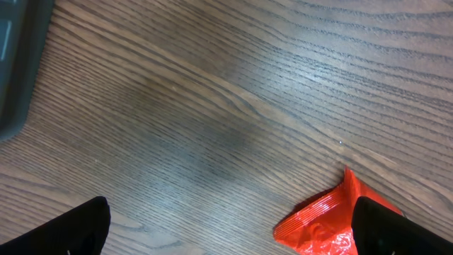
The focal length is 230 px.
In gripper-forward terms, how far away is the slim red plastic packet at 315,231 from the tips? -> Close to 82 mm.
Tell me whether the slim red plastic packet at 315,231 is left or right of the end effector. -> Confirmed: right.
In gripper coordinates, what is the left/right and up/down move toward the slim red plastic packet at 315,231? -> Go 84 mm to the right and 112 mm down.
